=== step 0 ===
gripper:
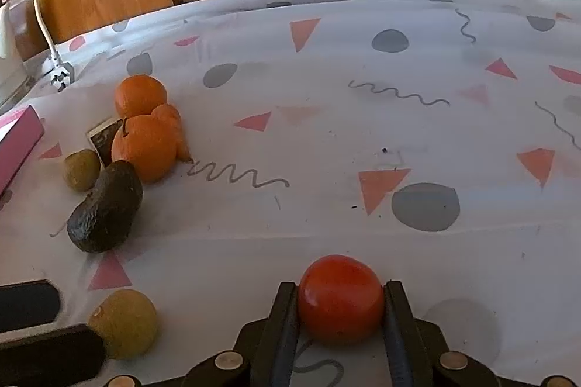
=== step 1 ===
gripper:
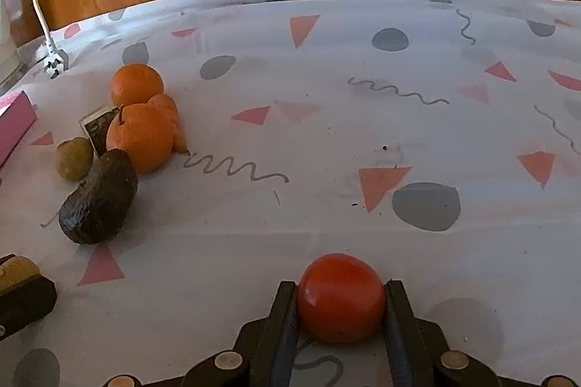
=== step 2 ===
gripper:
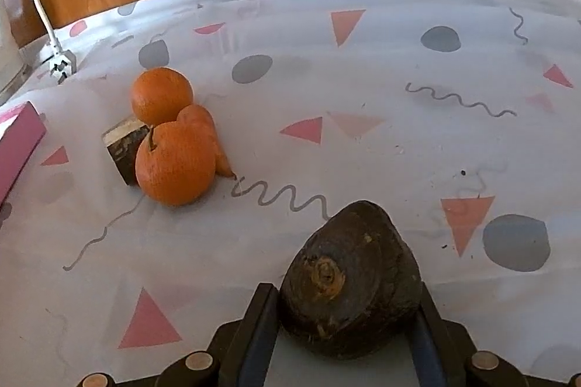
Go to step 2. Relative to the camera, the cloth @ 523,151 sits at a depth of 0.166 m.
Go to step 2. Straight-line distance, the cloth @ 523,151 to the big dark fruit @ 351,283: 0.123 m.
